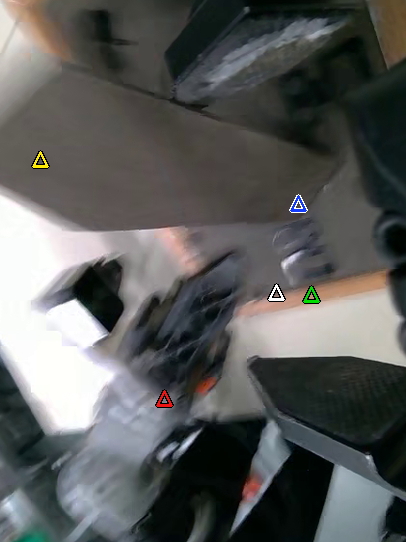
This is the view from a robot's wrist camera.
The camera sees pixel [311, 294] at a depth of 24.8 centimeters.
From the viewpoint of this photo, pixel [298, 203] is 22.4 centimeters away.
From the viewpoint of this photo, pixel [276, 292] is 26.2 centimeters away.
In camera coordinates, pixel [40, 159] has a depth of 11.8 centimeters.
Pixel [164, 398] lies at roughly 23.3 centimeters from the camera.
